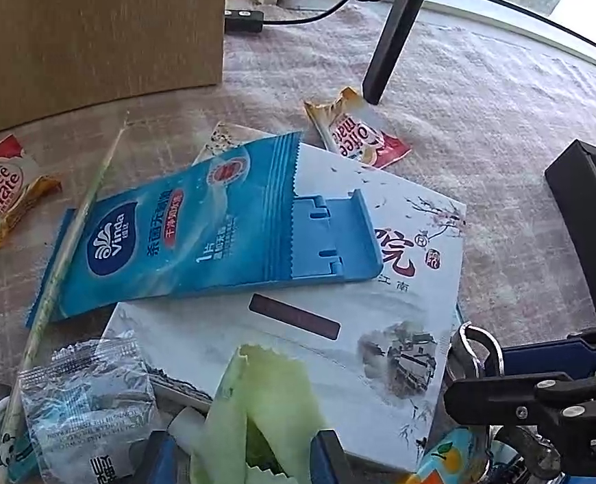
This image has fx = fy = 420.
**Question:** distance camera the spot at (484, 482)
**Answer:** approx. 14.7cm

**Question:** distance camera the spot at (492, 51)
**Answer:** approx. 39.7cm

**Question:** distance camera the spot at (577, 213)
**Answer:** approx. 26.9cm

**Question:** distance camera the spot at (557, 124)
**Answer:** approx. 36.0cm

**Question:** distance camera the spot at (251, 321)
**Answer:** approx. 14.0cm

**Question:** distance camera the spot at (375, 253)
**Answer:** approx. 15.2cm

